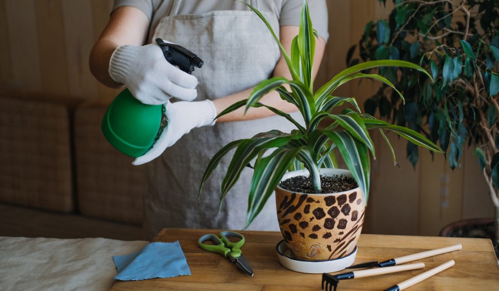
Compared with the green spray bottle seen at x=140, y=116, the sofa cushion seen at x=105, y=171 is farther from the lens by 1.27 m.
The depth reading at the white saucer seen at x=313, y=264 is 1.29 m.
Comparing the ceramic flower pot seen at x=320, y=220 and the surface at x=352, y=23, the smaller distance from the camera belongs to the ceramic flower pot seen at x=320, y=220.
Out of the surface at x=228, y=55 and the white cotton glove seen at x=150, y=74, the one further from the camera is the surface at x=228, y=55.
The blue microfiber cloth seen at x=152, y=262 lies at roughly 1.35 m from the camera.
